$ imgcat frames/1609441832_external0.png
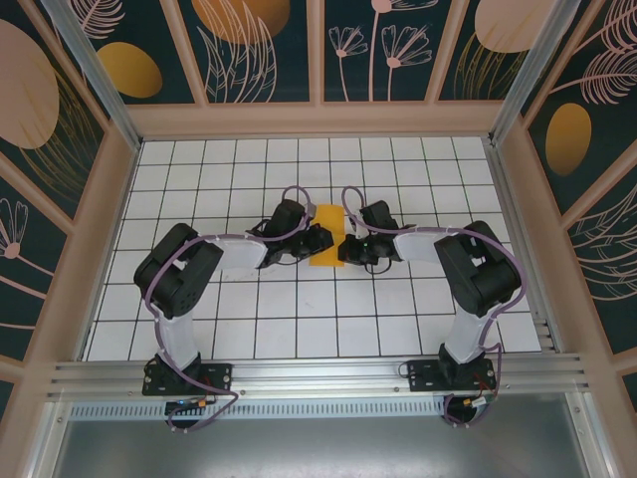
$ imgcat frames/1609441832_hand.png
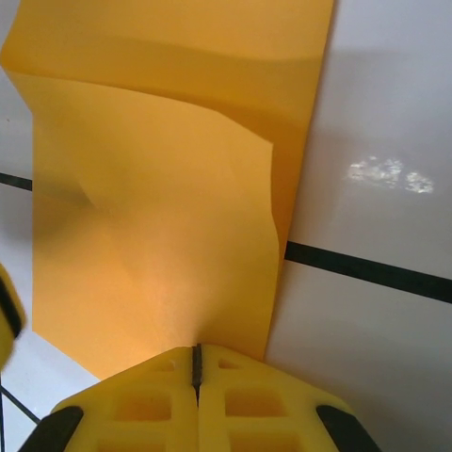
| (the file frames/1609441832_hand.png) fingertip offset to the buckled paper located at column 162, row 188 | 0.9 centimeters left, 4.1 centimeters up and 1.8 centimeters forward |
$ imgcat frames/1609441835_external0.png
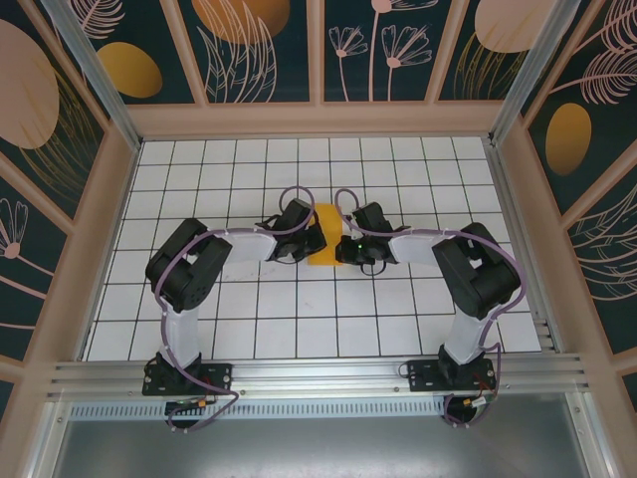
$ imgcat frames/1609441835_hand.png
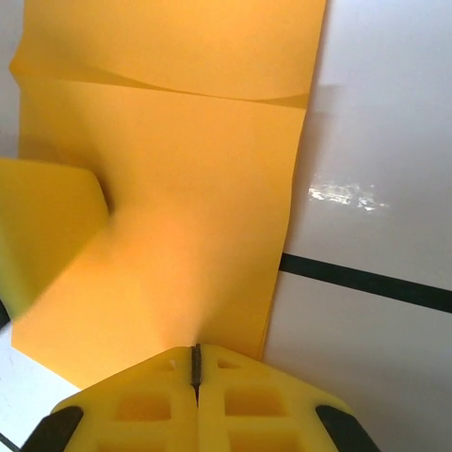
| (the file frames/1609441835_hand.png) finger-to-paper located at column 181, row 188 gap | 4.5 centimeters |
